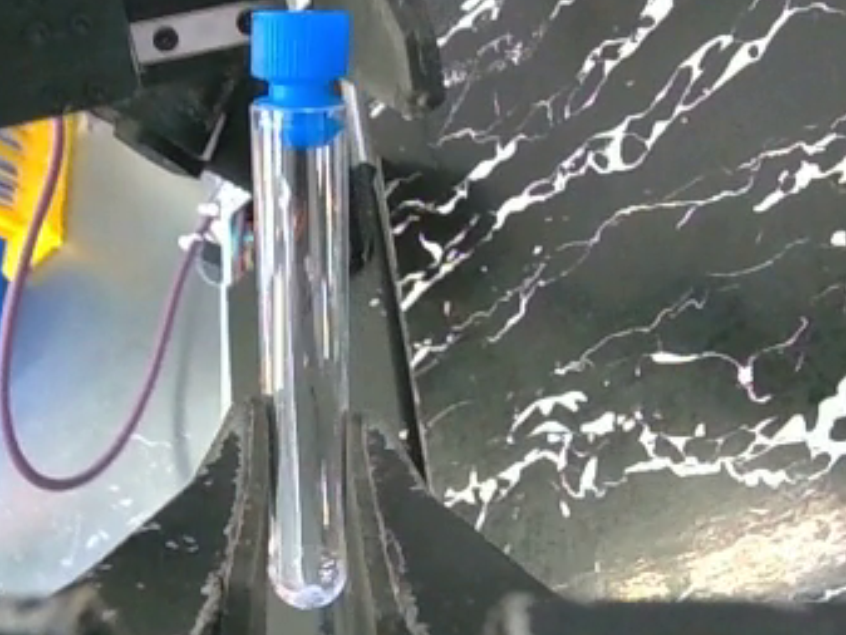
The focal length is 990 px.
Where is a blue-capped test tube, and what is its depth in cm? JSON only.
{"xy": [299, 48], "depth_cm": 12.2}
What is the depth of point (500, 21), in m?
0.528
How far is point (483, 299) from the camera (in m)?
0.461
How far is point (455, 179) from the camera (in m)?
0.508
